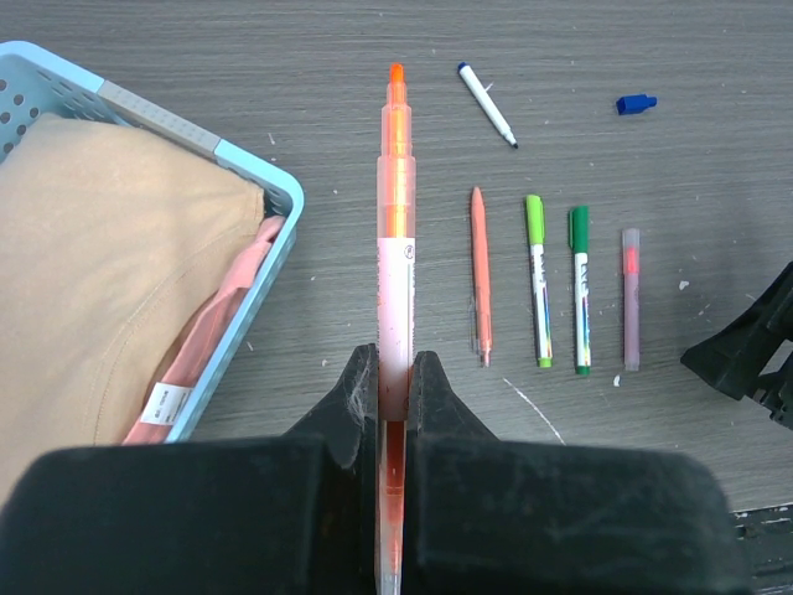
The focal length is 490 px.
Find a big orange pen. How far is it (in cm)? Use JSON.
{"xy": [394, 164], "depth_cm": 12.0}
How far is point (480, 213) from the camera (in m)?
0.39
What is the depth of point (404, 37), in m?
0.42
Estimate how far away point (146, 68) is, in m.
0.38
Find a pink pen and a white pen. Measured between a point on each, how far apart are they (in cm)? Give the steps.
Pink pen: pixel (628, 234), depth ≈ 41.0 cm
White pen: pixel (468, 77), depth ≈ 41.2 cm
Gap in the image plane ≈ 19.1 cm
Depth gap = 41.2 - 41.0 = 0.2 cm
Straight-line distance = √(gap in the image plane² + depth gap²) = √(19.1² + 0.2²) = 19.1 cm
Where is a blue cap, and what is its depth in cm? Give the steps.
Pixel: (632, 104)
Edge pixels: (616, 106), (655, 102)
Apparent size = √((655 - 616)² + (106 - 102)²) = 39 px
Physical size ≈ 3.4 cm
Distance from the camera = focal length · physical size / apparent size = 490 · 3.4 / 39 = 42.7 cm
